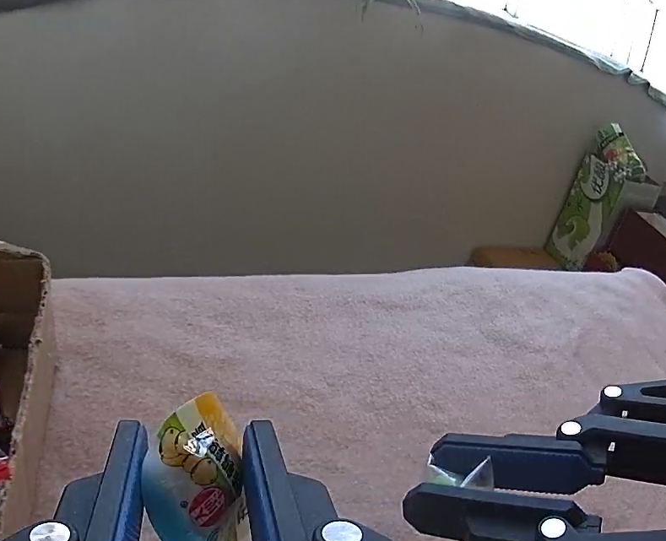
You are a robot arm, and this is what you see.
Comparing how far pixel <604, 110> and pixel <120, 388> are from the camera, the nearer is pixel <120, 388>.
Looking through the camera, pixel <629, 166> is about ninety-one centimetres away.
The distance from the camera to pixel <239, 84> is sixty-four centimetres.
Pixel <529, 4> sits one hundred fifty-nine centimetres from the camera.
